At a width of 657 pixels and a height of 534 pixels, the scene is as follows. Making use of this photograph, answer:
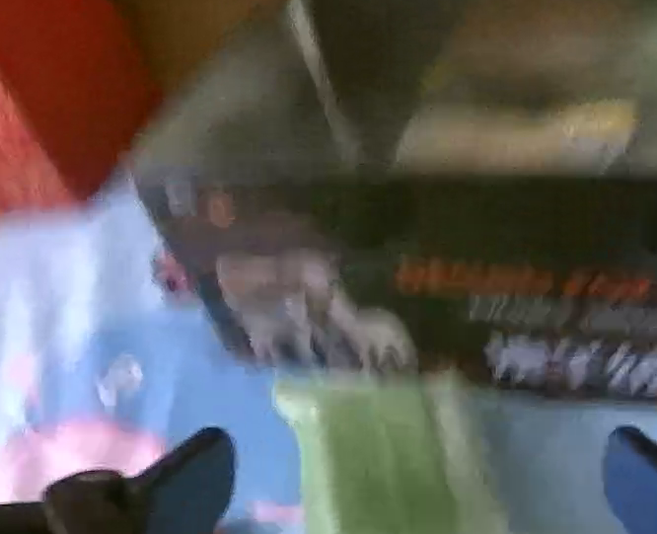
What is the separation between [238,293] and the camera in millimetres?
215

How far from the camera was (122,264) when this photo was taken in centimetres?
30.7

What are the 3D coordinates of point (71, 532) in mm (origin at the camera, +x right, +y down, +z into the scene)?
(-31, 31, 79)

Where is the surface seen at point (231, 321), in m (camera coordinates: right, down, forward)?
(-0.030, 0.017, 0.227)

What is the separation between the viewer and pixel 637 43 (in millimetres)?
186

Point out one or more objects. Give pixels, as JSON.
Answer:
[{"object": "pale green snack packet", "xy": [404, 509]}]

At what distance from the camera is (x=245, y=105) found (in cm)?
22.2

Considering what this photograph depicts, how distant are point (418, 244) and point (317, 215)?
26 millimetres

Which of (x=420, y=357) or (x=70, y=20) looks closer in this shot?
(x=420, y=357)

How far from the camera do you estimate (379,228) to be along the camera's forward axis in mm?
172

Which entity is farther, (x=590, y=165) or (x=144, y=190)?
(x=144, y=190)

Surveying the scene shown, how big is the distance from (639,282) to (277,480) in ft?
0.378

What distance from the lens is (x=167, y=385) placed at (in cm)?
24.6

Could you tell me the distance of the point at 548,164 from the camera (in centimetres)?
14.1

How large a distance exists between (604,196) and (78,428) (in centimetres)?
19.1

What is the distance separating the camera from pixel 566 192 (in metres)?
0.142

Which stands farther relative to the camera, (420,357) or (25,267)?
(25,267)

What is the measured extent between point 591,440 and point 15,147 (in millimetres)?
291
